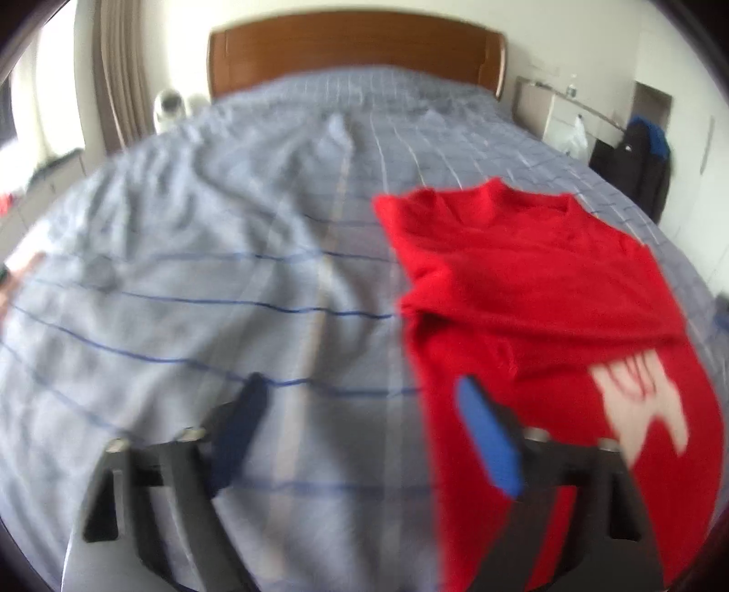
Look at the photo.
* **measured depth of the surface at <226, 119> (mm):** 691
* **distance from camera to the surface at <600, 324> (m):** 0.152
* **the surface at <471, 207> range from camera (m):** 0.265
